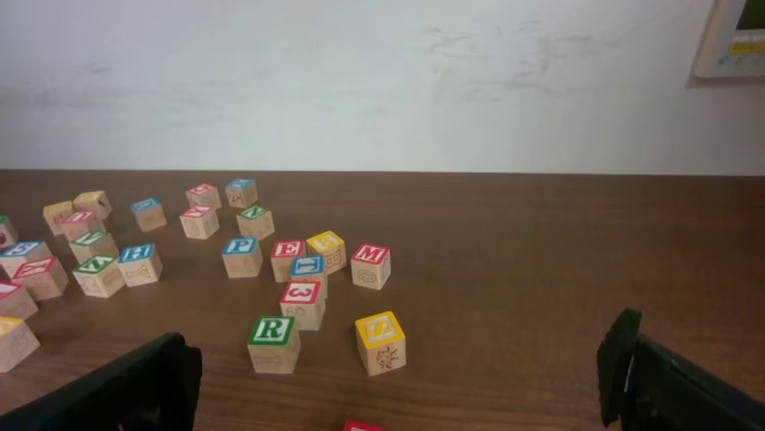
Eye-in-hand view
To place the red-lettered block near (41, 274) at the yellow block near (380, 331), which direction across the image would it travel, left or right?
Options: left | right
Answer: right
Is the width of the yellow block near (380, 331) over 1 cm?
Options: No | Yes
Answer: Yes
